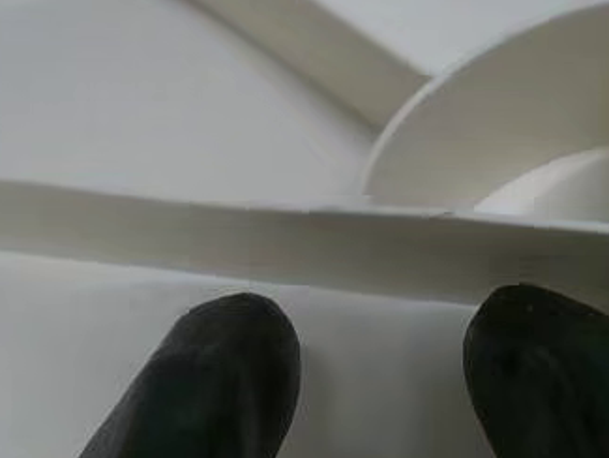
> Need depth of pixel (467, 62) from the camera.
Approx. 11.2 centimetres
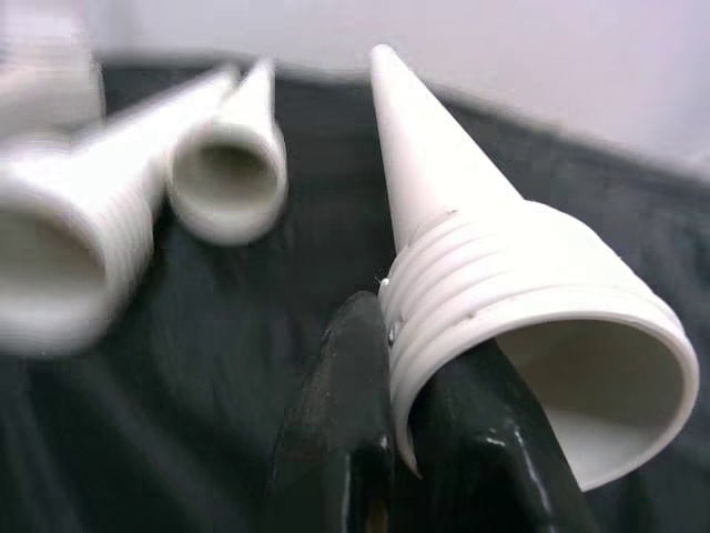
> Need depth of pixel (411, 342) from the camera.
Approx. 6.8 centimetres
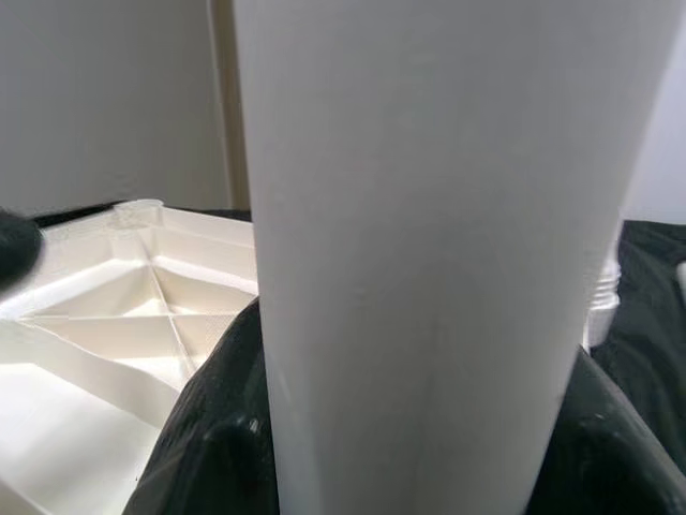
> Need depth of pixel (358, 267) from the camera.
Approx. 5.5 centimetres
